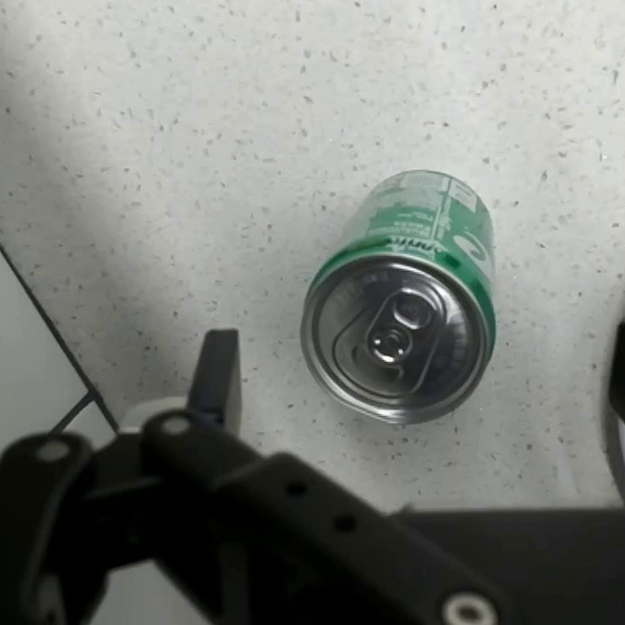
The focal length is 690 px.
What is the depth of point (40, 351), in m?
0.349
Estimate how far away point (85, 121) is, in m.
0.313
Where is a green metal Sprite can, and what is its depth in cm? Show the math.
Position in the image: (397, 317)
Edges: (330, 256), (494, 338)
Size in the image = √((494 - 330)² + (338 - 256)²) = 183 px
Physical size ≈ 5.1 cm
Distance from the camera = focal length × physical size / size in the image = 690 × 5.1 / 183 = 19.2 cm
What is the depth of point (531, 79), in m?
0.260
